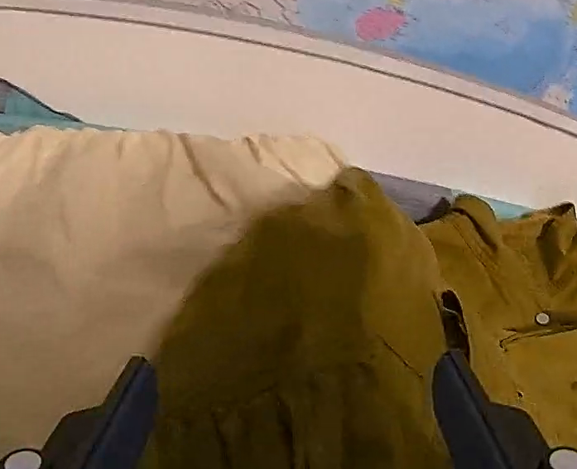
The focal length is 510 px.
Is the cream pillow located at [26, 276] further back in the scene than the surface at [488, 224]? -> no
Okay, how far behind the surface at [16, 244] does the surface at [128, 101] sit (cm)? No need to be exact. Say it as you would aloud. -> thirteen centimetres
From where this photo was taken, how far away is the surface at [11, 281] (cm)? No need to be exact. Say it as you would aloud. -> twenty-four centimetres
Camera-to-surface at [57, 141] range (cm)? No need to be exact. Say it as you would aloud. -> thirty-four centimetres
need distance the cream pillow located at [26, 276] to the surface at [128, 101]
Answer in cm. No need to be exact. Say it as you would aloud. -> nineteen centimetres
